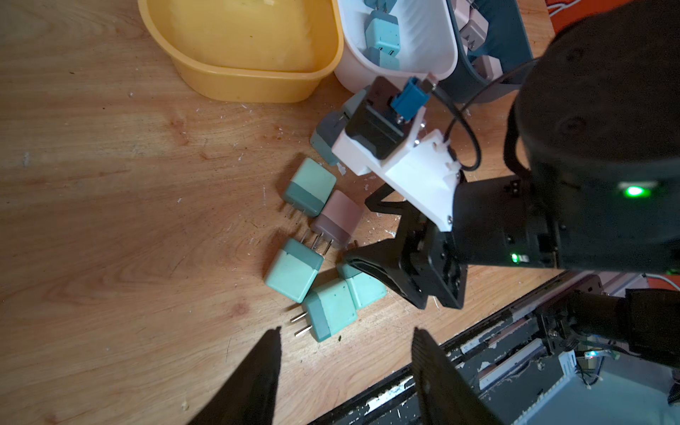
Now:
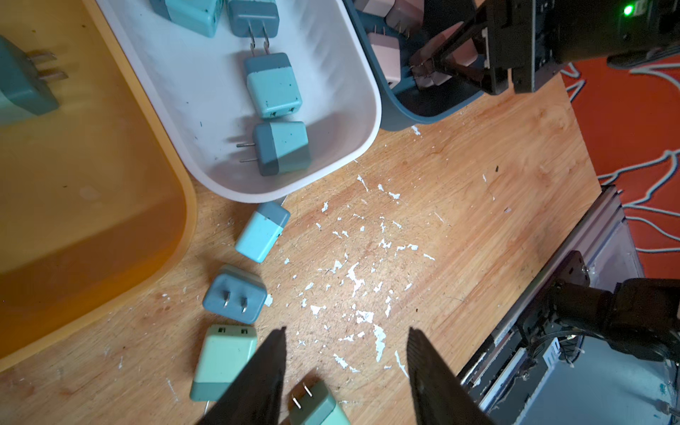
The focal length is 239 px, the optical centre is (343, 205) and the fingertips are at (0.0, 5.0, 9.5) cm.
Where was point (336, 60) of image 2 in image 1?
[426, 36]
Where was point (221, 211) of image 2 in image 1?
[329, 96]
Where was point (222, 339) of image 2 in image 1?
[316, 164]
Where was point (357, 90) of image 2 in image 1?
[439, 51]
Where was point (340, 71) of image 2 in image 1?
[429, 41]
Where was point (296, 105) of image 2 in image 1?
[396, 49]
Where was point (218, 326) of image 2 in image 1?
[312, 159]
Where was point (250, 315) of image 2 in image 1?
[334, 158]
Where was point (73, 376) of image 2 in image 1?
[211, 148]
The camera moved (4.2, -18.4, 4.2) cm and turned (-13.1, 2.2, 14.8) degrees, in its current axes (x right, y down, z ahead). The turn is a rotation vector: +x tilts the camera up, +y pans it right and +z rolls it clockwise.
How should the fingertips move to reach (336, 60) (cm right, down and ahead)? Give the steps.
Match in image 1: (426, 36)
Lens distortion: small
With the camera's turn undone = (426, 36) rotated by (13.1, -2.2, -14.8) degrees = (370, -81)
Disparity in y = -81 - 60 = -141 px
Pixels from centre = -81 - 205 = -286 px
Depth = (focal length · move down - pixels from centre · move ahead) / disparity = (239 · (-18.4) - (-286) · 4.2) / (-141) = (-4397.6 - (-1201.2)) / (-141) = -3196.4 / (-141) = 22.7 cm
Right of the camera ≈ -0.7 cm
Down from the camera ≈ -12.9 cm
From the fingertips = (right, down, depth) - fingertips = (-0.7, -12.9, 22.7) - (0.0, 5.0, 9.5) = (-0.7, -17.9, 13.2) cm
Would the fingertips close on that exact spot? no
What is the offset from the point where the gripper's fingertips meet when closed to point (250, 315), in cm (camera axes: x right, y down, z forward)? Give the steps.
Match in image 1: (334, 158)
Lens distortion: small
With the camera's turn undone = (334, 158) rotated by (13.1, -2.2, -14.8) degrees = (304, 103)
Disparity in y = 103 - 315 = -212 px
Pixels from centre = 103 - 205 = -102 px
Depth = (focal length · move down - pixels from centre · move ahead) / disparity = (239 · (-18.4) - (-102) · 4.2) / (-212) = (-4397.6 - (-428.4)) / (-212) = -3969.2 / (-212) = 18.7 cm
Right of the camera ≈ -7.4 cm
Down from the camera ≈ 8.1 cm
From the fingertips = (right, down, depth) - fingertips = (-7.4, 8.1, 18.7) - (0.0, 5.0, 9.5) = (-7.4, 3.1, 9.2) cm
Would the fingertips close on that exact spot? no
